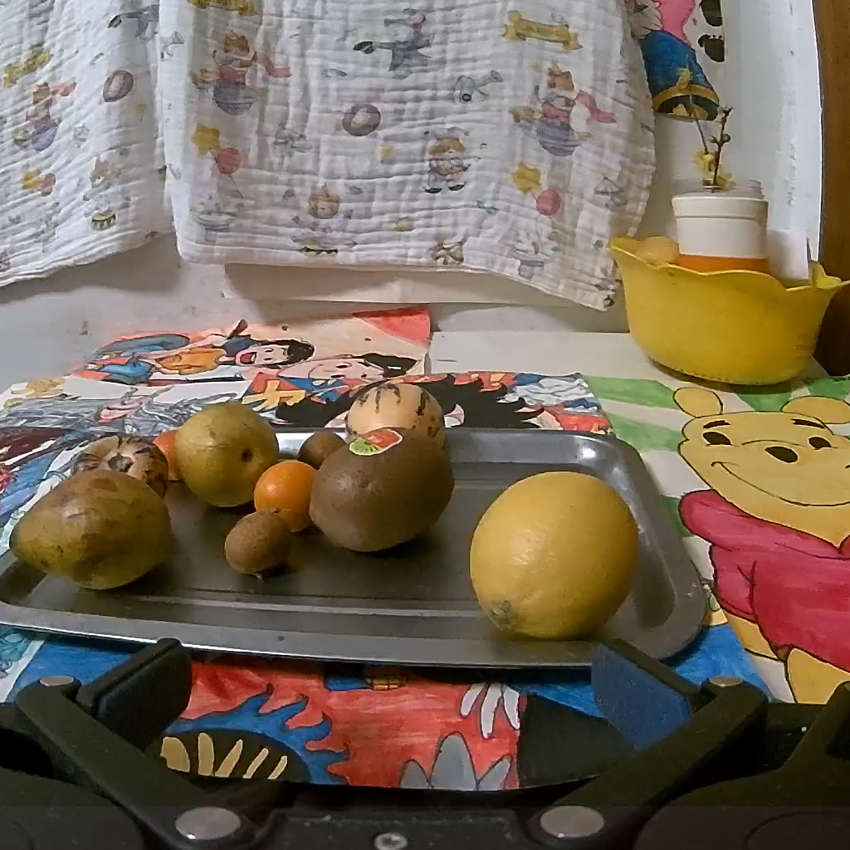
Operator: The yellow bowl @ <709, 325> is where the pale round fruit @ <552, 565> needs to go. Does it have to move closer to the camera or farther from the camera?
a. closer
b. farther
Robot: b. farther
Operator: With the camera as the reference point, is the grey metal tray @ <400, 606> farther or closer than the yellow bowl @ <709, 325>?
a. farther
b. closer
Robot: b. closer
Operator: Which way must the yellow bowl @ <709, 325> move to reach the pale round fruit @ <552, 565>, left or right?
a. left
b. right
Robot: a. left
